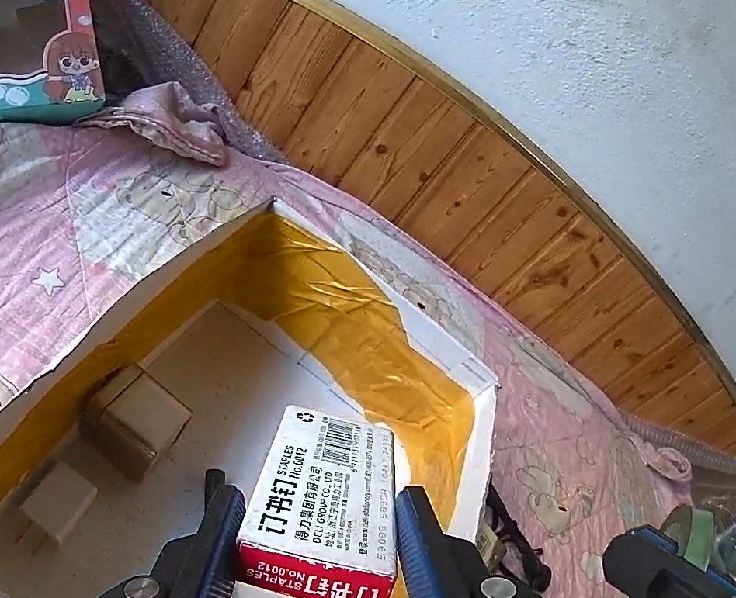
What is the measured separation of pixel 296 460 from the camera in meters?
0.122

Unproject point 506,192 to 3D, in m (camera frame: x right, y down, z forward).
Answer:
(0.185, -0.145, 0.609)

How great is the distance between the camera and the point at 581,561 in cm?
46.8

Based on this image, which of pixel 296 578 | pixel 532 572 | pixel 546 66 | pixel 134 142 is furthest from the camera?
pixel 546 66

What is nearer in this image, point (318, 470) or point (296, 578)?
point (296, 578)

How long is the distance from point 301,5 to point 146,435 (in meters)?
0.524

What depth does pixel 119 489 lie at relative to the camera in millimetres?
249

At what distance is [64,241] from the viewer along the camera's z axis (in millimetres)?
349

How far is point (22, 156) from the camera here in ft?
1.132

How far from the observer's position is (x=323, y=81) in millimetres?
567

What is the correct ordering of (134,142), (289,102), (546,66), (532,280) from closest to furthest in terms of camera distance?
(134,142)
(546,66)
(289,102)
(532,280)

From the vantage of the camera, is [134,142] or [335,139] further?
[335,139]

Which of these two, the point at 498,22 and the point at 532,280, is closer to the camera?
the point at 498,22

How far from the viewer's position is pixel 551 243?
0.636 metres

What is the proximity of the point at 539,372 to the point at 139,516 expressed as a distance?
603 millimetres

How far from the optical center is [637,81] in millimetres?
490

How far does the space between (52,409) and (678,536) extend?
281mm

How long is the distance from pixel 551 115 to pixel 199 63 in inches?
17.80

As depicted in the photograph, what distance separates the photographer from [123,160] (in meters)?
0.454

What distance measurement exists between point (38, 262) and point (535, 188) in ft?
1.870

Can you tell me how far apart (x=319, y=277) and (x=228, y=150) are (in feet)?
1.083

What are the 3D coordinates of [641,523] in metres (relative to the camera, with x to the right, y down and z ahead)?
(0.457, 0.337, 0.618)

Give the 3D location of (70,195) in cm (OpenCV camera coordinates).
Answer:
(-27.9, -11.0, 38.6)
